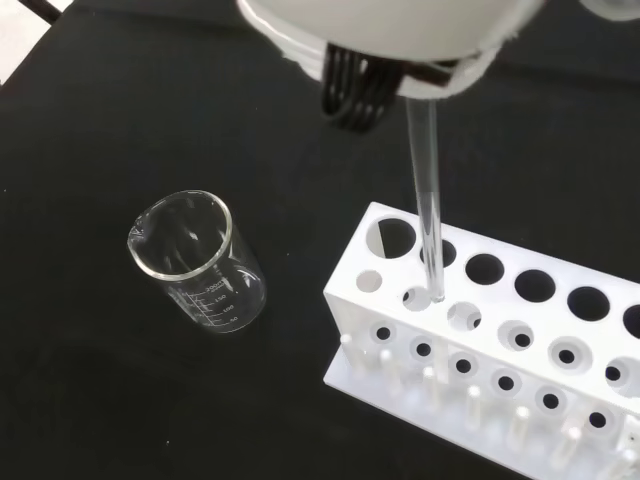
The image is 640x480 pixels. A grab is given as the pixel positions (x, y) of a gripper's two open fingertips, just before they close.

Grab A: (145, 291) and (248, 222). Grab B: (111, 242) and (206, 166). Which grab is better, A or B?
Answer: A

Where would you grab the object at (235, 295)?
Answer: [[140, 291], [249, 217]]

